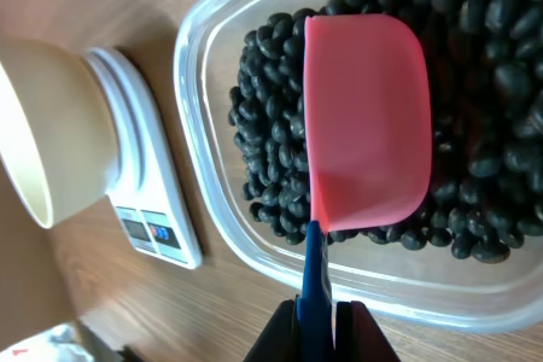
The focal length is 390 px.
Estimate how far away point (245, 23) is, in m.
0.157
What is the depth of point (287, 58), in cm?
14.6
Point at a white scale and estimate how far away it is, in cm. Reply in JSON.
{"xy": [145, 196], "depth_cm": 37.4}
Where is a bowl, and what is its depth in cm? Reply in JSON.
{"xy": [435, 290], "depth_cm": 12.2}
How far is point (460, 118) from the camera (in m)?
0.120
